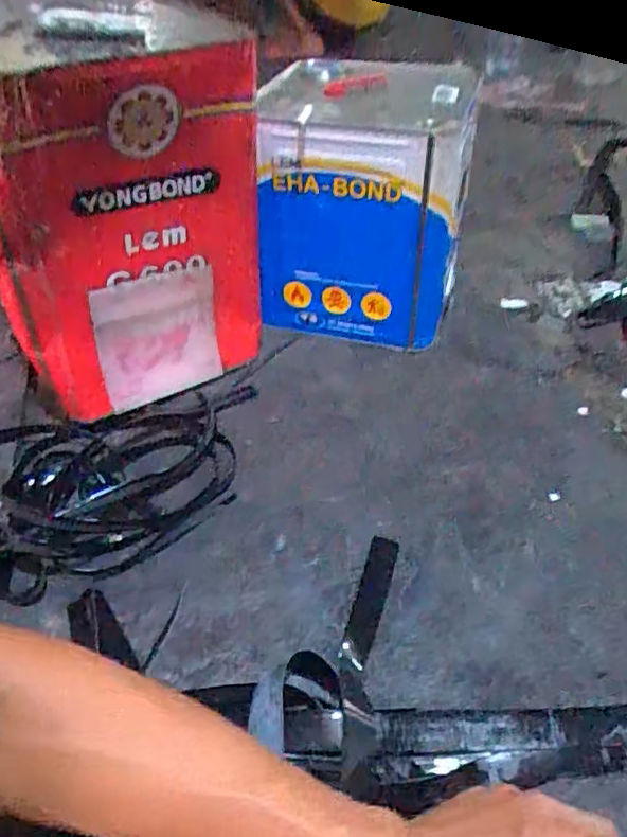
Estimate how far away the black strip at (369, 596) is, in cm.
55.4
